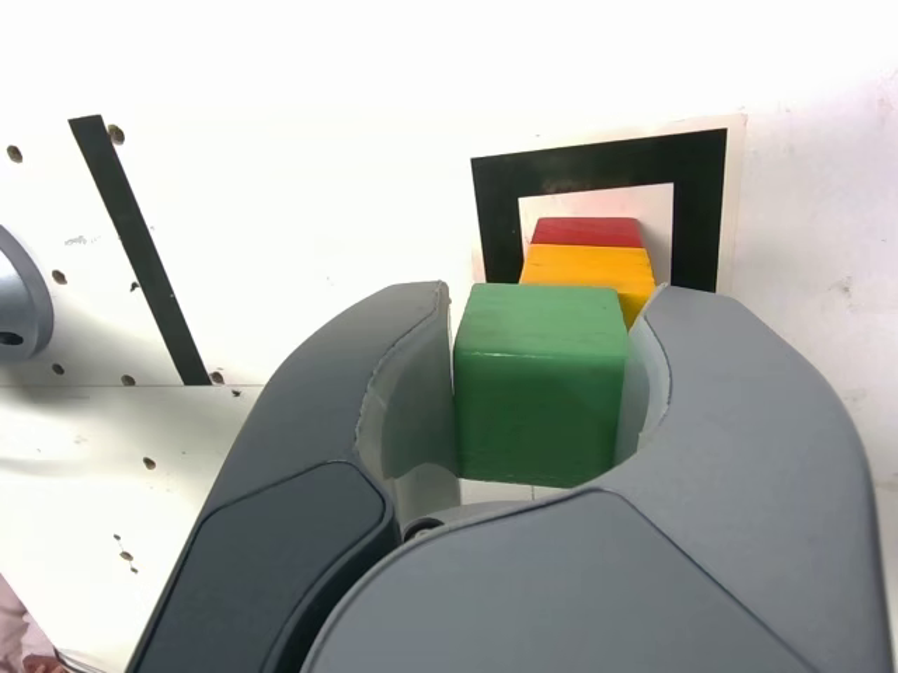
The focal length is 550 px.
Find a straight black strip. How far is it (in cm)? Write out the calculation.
Location: (89, 129)
Edge pixels: (84, 118), (198, 385)
Apparent span = sqrt((198 - 84)**2 + (385 - 118)**2) = 290 px
Real span ~ 14.9 cm
Depth = focal length * real span / apparent span = 550 * 14.9 / 290 = 28.3 cm
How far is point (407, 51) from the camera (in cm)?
21.3
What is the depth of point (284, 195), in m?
0.253
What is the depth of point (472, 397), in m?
0.117
